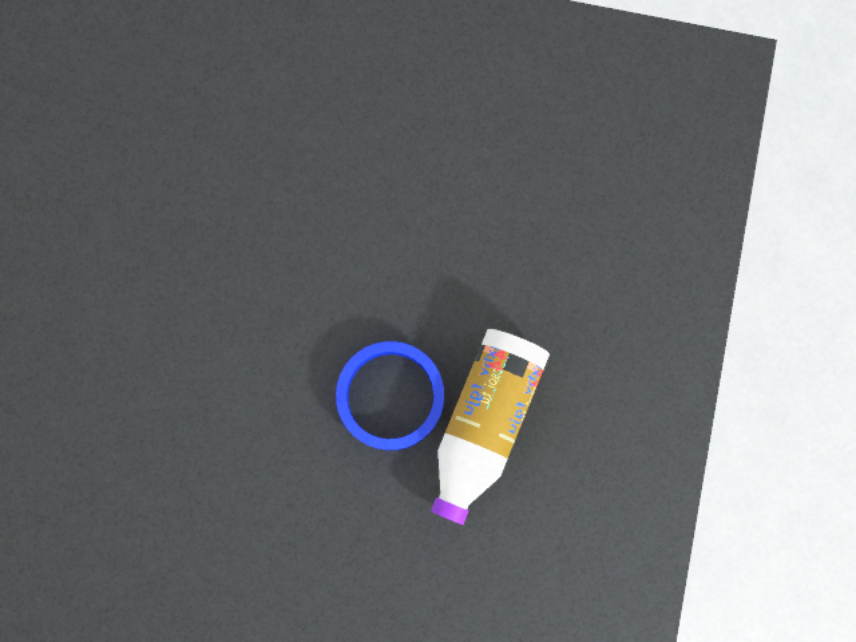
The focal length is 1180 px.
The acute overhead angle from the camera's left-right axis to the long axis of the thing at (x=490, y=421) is 68 deg.
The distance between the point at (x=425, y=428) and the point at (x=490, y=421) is 6.4 centimeters.
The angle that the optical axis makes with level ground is 83 deg.
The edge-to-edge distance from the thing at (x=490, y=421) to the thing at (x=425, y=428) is 1.0 centimeters.
